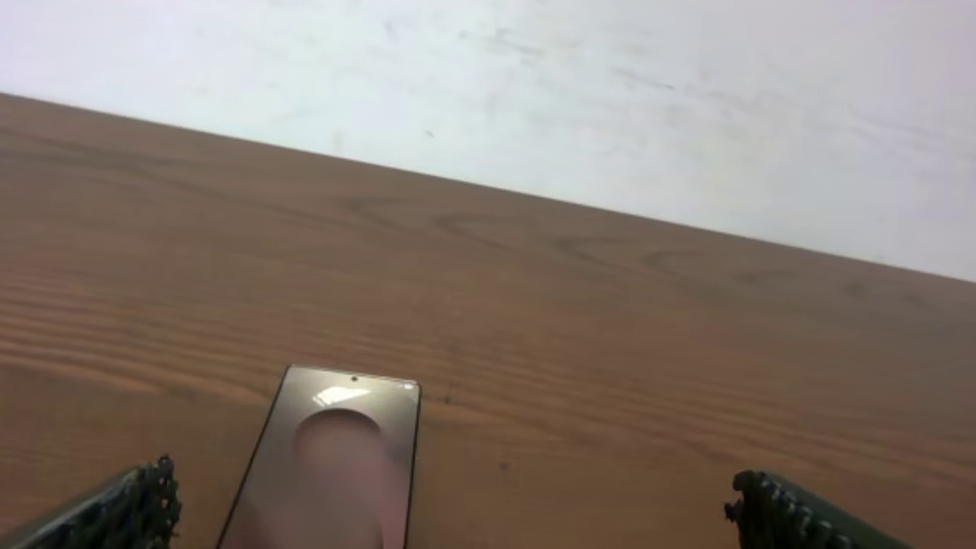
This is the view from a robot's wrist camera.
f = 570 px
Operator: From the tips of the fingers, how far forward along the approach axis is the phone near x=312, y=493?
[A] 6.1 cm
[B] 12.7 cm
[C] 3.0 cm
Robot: B
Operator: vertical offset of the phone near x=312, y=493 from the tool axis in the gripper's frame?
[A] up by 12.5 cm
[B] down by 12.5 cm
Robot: B
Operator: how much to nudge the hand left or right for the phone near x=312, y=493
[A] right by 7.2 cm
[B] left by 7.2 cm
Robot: B
